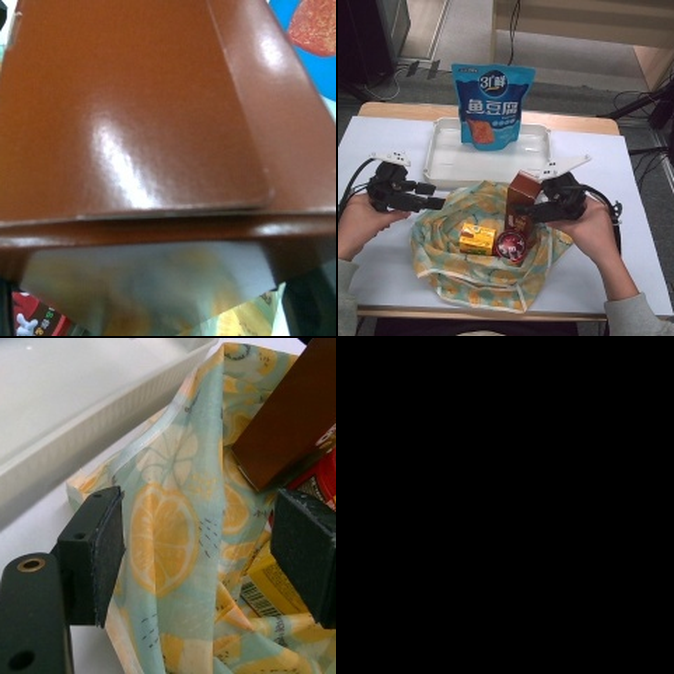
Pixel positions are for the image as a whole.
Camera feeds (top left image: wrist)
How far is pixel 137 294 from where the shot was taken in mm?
75

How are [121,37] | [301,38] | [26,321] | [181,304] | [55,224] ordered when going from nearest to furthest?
[55,224]
[121,37]
[181,304]
[26,321]
[301,38]

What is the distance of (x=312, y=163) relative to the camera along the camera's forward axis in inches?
2.24

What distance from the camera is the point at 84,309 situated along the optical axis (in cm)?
8.8

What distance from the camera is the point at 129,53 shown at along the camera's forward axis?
0.213 feet

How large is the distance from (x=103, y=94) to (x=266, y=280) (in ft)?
0.18

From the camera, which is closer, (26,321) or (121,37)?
(121,37)

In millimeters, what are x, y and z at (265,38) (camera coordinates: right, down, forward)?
(22, -30, 74)

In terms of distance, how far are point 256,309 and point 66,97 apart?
0.16 meters

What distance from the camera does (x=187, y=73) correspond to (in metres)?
0.06

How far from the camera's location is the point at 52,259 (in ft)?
0.16

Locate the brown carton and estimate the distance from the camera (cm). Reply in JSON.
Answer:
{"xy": [150, 126], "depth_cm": 5.5}

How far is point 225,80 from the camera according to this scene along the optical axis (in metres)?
0.06

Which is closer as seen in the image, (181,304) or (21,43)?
(21,43)

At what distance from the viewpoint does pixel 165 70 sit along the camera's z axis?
63mm

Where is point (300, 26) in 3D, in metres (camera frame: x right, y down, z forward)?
(0.115, -0.126, 0.291)

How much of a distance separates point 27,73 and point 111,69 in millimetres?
18

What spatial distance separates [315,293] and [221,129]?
0.04 m
